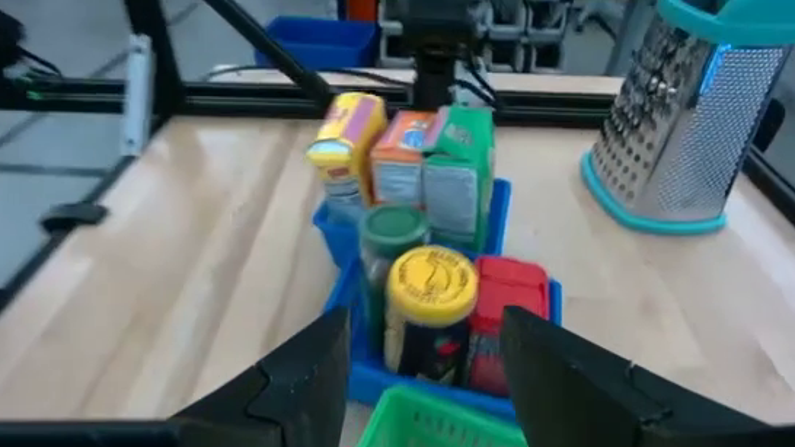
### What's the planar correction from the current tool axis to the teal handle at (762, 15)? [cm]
right: 27.5 cm, then up: 9.6 cm

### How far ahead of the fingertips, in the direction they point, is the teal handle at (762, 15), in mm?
292 mm

